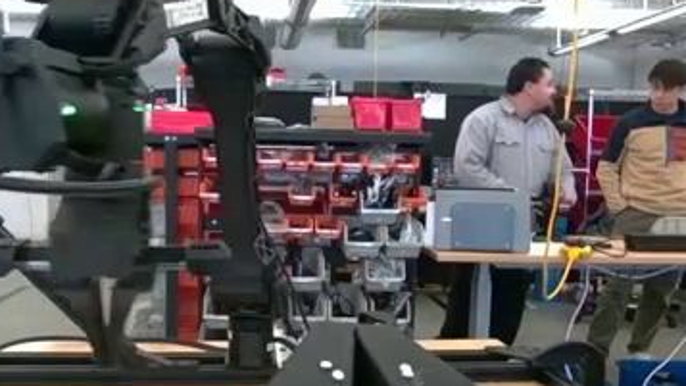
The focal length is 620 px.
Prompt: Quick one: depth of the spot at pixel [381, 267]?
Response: About 2259 millimetres

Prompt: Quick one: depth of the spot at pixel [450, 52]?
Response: About 4899 millimetres

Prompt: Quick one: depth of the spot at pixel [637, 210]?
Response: About 2664 millimetres

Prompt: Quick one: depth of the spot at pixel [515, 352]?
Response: About 846 millimetres

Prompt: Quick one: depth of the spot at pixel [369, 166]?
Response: About 2273 millimetres

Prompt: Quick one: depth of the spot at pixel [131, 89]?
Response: About 438 millimetres

